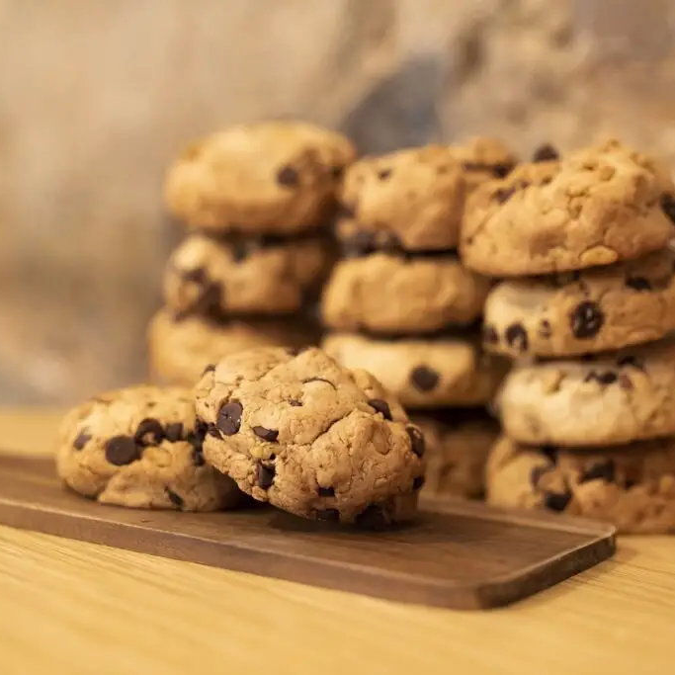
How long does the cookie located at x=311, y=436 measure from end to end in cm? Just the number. 7.7
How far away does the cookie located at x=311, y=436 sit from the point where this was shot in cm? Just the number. 55.1
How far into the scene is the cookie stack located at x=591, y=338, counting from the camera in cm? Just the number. 59.6
